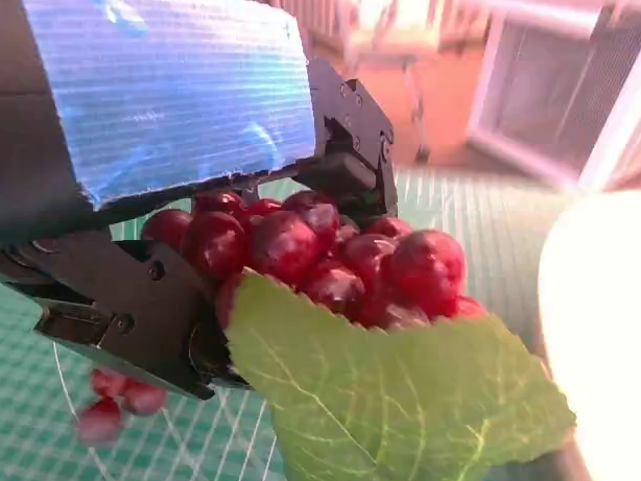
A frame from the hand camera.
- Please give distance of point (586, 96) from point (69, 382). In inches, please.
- about 76.8 in
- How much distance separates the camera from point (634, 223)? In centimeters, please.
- about 22.6 cm
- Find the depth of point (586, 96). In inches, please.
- about 63.7 in
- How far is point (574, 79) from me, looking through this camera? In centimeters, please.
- about 163.5 cm
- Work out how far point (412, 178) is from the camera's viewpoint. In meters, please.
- about 0.344 m
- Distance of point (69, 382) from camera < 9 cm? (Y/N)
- N
